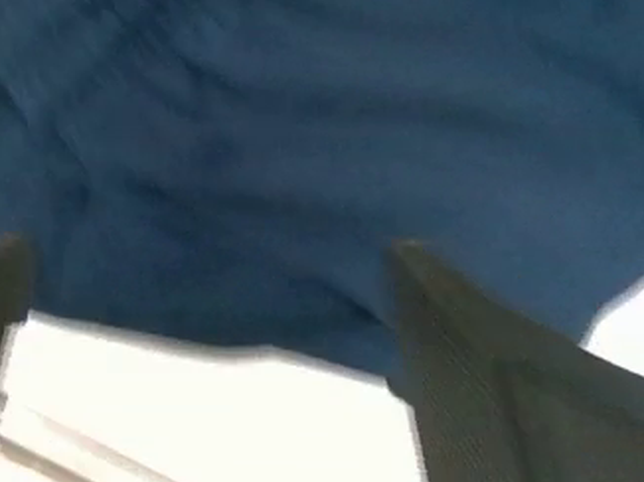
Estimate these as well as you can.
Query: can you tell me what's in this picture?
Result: it's a blurry close-up of some creased dark blue cloth lying on a white surface, with dark gripper fingers poking in from the edges.
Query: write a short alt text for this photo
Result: A gripper's dark fingers hover over wrinkled navy blue fabric on a bright white surface.
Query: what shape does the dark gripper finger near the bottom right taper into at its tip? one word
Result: point
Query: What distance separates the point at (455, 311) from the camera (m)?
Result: 0.110
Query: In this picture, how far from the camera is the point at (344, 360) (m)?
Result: 0.308
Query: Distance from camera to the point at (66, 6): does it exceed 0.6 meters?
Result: no
